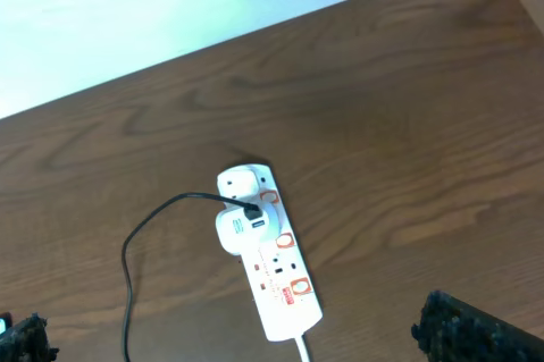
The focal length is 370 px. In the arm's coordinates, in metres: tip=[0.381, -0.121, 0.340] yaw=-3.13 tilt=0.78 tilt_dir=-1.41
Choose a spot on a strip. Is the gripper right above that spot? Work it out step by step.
Strip: at (283, 288)
Where the gripper would land: (267, 334)
Error right in the picture ≈ 0.021 m
Error up in the picture ≈ 0.049 m
Picture right, in the arm's axes = (cos(yaw), sin(yaw)) = (cos(-3.13), sin(-3.13)) = (-1.000, -0.012)
Picture up, in the arm's axes = (-sin(yaw), cos(yaw)) = (0.012, -1.000)
Move = error right × picture right + error up × picture up = 0.021 × (-1.000, -0.012) + 0.049 × (0.012, -1.000) = (-0.020, -0.049) m
New position = tip + move = (0.381, -0.121) + (-0.020, -0.049) = (0.361, -0.170) m
Distance to move = √((-0.020)² + (-0.049)²) = 0.053 m
Lined up (within 0.02 m)? 0.053 ≥ 0.02, so no
